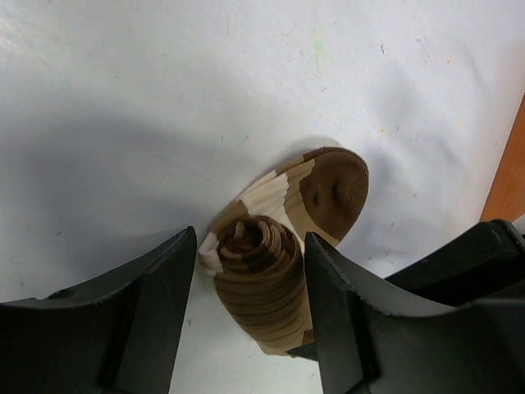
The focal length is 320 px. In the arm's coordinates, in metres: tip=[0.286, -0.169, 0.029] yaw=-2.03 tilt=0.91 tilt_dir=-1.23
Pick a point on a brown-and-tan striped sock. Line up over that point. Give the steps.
Brown-and-tan striped sock: pixel (252, 248)
Going straight down, the gripper lands at: (248, 237)
Offset right in the image ~ -0.002 m
Offset up in the image ~ -0.003 m
Image right, in the arm's axes = (cos(yaw), sin(yaw)) = (cos(-2.03), sin(-2.03)) = (-0.443, -0.896)
Image up, in the arm's axes = (-sin(yaw), cos(yaw)) = (0.896, -0.443)
Move = offset right * image right + offset up * image up = -0.002 * (-0.443, -0.896) + (-0.003) * (0.896, -0.443) = (-0.002, 0.003) m
New position = tip + move = (0.286, -0.169) + (-0.002, 0.003) = (0.284, -0.166) m
Length of the move = sqrt((-0.002)**2 + 0.003**2) = 0.004 m
Already lined up (within 0.02 m)? 0.004 < 0.02, so yes
